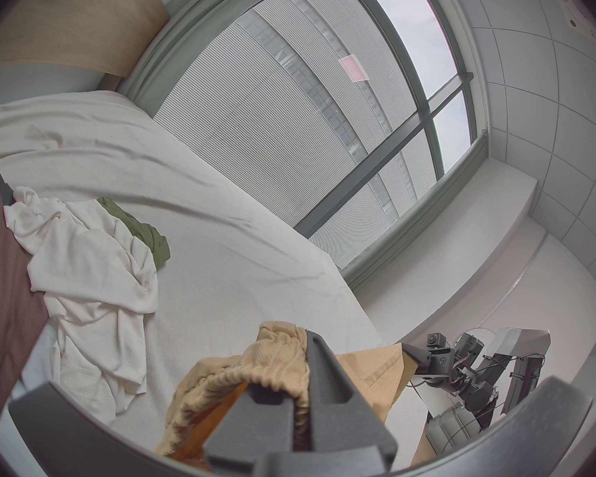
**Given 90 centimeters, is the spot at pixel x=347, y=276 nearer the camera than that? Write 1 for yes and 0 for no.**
0

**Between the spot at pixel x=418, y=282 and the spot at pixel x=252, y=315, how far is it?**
195.6 centimeters

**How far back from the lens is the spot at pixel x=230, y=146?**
101.4 centimeters

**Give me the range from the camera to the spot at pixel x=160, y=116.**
74.2 centimeters

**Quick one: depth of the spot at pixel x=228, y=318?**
32.9 centimeters

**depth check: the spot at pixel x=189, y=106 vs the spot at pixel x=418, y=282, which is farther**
the spot at pixel x=418, y=282

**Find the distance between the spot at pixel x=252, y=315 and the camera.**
38.8 centimeters

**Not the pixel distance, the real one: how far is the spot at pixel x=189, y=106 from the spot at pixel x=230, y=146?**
34.4 centimeters

